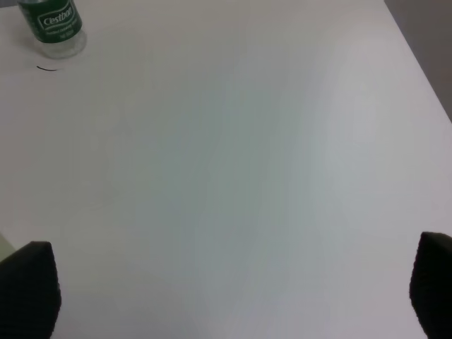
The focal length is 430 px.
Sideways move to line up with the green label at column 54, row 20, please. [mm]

left by 171

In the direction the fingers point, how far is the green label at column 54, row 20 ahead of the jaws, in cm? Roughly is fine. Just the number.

38

